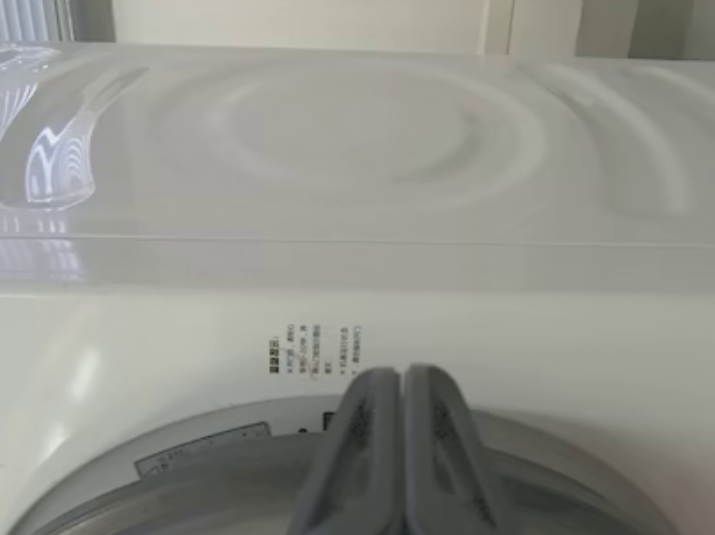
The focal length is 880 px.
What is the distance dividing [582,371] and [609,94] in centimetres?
31.6

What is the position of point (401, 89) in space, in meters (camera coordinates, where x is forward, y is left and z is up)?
(0.656, -0.033, 0.136)

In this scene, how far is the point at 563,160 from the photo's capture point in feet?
1.809

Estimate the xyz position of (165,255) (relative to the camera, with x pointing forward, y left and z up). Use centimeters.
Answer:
(44.0, 9.7, 0.7)

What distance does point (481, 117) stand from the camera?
0.615 metres

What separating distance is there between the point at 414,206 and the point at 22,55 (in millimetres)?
392

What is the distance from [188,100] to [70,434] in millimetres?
276

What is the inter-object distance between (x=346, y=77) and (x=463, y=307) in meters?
0.324

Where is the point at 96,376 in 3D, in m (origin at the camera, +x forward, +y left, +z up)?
(0.426, 0.127, -0.052)

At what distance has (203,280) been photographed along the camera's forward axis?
16.52 inches

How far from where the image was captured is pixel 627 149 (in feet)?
1.867

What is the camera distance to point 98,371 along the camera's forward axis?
424 mm

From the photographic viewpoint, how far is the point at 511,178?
526mm

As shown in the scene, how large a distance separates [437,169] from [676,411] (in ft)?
0.665

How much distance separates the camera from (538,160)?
550 mm

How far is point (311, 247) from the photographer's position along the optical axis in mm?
454

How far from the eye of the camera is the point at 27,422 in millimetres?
440
